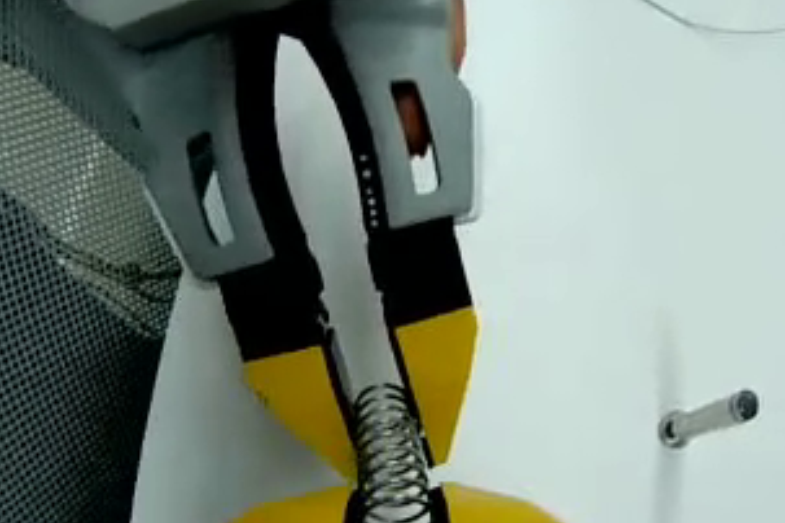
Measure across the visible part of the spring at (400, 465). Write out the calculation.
True size ~ 1.6 cm
Edge pixels: (358, 469), (426, 464)
Size in the image = sqrt((426 - 358)**2 + (469 - 464)**2) = 68 px
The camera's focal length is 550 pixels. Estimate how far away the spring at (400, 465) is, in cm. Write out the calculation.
Distance from the camera = focal length * true size / size in the image = 550 * 1.6 / 68 = 12.9 cm
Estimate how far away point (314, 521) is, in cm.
8.5
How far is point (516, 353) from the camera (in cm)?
22.4
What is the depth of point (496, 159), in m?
0.27
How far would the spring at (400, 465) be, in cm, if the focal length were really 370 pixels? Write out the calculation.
Distance from the camera = focal length * true size / size in the image = 370 * 1.6 / 68 = 8.7 cm
